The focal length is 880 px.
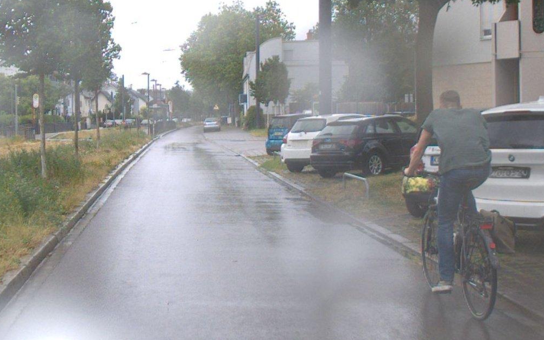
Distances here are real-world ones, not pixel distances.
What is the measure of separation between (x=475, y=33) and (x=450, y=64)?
1767 millimetres

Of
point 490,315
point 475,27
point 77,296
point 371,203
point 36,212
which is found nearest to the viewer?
point 490,315

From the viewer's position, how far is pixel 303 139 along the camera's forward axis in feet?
79.3

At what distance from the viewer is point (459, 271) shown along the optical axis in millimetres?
7021

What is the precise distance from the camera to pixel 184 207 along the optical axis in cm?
1531

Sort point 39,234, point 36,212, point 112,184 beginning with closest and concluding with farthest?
point 39,234 < point 36,212 < point 112,184

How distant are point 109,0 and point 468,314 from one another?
17769 millimetres

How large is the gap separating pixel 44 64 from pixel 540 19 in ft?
70.6

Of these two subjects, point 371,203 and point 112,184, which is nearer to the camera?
point 371,203

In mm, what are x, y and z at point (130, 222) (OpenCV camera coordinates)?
(-2099, 742, 12897)

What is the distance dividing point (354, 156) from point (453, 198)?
45.2 feet

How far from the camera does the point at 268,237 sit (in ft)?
37.5

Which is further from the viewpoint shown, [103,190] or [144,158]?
[144,158]

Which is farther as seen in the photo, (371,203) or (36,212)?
(371,203)

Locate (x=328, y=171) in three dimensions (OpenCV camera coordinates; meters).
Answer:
(1.43, 0.04, 22.50)

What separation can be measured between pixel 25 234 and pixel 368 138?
12.7 metres

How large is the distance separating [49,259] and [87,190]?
24.3ft

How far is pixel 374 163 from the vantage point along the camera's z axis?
21497 mm

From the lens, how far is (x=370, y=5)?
1812cm

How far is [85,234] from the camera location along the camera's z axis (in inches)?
446

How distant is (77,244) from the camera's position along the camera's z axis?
1054cm

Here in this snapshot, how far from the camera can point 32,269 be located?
27.5ft

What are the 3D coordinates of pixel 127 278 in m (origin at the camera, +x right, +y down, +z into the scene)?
(-1.37, 0.98, 8.27)
